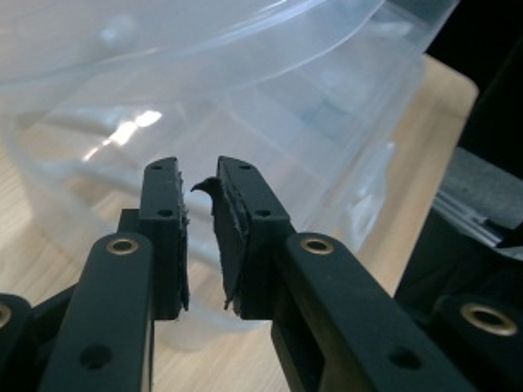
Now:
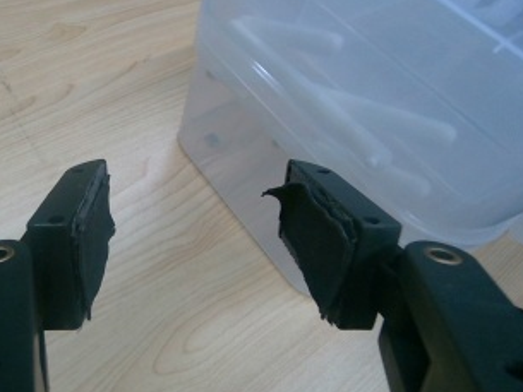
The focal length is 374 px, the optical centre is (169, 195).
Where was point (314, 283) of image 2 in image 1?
on the gripper
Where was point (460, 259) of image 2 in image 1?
on the gripper
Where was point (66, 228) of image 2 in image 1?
on the gripper
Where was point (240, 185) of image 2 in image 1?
hidden
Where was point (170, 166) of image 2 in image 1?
[29, 251]
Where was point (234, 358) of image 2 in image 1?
out of view
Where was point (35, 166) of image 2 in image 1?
out of view
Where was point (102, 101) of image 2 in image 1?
out of view
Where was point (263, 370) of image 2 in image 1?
out of view
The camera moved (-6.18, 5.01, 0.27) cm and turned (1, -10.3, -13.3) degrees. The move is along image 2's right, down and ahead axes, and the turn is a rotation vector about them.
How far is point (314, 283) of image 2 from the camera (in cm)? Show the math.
Match in image 1: it moves with the camera, so can't triangulate
Estimated depth ~ 9.4 cm
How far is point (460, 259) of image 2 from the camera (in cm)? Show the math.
Match in image 1: it moves with the camera, so can't triangulate
Estimated depth ~ 7.0 cm
